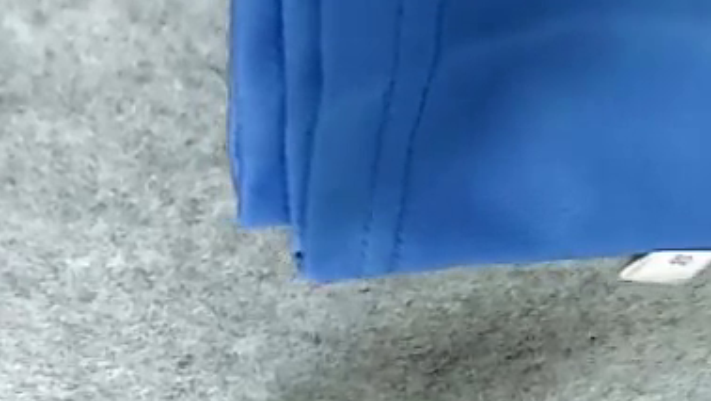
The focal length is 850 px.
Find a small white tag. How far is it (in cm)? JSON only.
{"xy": [666, 268], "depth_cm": 17.6}
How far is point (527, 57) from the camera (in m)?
0.126
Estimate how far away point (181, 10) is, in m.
0.122
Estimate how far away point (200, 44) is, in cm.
12.6
